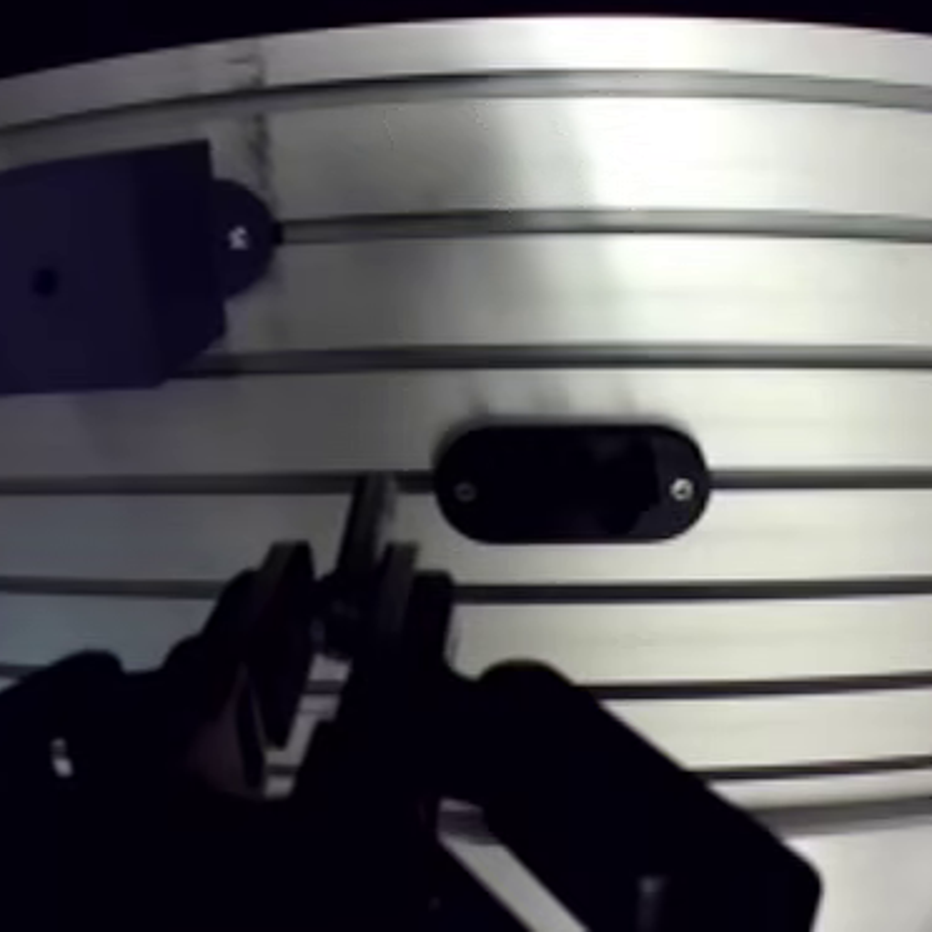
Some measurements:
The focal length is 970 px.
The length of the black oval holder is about 10.4 cm.
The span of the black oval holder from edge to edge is 4.5 cm.
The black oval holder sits 35.1 cm from the camera.
